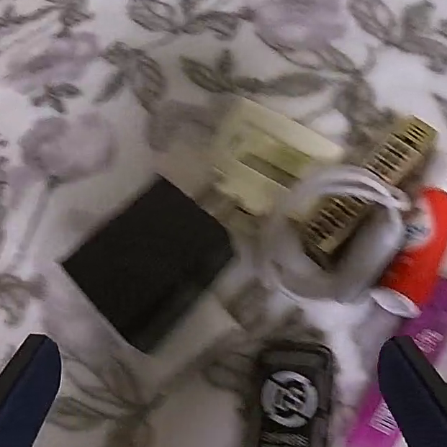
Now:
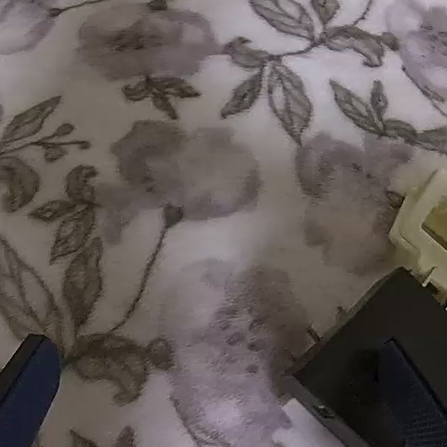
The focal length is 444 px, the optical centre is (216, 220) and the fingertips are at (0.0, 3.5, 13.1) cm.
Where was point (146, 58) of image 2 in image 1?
[49, 73]
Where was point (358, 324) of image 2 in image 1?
[112, 232]
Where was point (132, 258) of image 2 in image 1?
[25, 217]
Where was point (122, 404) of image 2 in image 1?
[10, 327]
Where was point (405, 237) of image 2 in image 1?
[217, 166]
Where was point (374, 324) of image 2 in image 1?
[121, 230]
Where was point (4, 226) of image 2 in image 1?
out of view
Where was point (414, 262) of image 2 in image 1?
[225, 185]
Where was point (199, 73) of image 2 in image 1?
[82, 76]
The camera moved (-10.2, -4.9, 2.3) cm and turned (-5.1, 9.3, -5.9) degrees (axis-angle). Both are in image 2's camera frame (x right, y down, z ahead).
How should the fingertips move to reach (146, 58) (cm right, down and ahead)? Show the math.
Same point in image 1: (49, 73)
Lens distortion: too large to triangulate
Depth: about 20.9 cm
Right of the camera: about -3.5 cm
Down from the camera: about -8.1 cm
From the fingertips = (right, down, depth) - fingertips = (-3.5, -8.1, 20.9) - (0.0, 3.5, 13.1) = (-3.5, -11.6, 7.8) cm
Between the fingers? no
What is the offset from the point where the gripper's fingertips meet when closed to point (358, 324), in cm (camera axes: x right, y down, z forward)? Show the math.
Same point in image 1: (112, 232)
Lens distortion: significant, but it mostly cancels in the depth
With the camera's turn undone = (112, 232) rotated by (5.1, -9.3, 5.9) degrees = (33, 177)
Disparity in x = 33 - 358 = -325 px
Pixels from centre = 33 - 216 = -183 px
Depth = (focal length * move right - pixels from centre * move ahead) / disparity = (444 * (-10.2) - (-183) * 2.3) / (-325) = (-4528.8 - (-420.9)) / (-325) = -4107.9 / (-325) = 12.6 cm
Right of the camera: about 4.3 cm
Down from the camera: about 3.1 cm
From the fingertips = (right, down, depth) - fingertips = (4.3, 3.1, 12.6) - (0.0, 3.5, 13.1) = (4.3, -0.4, -0.5) cm
Between the fingers? maybe
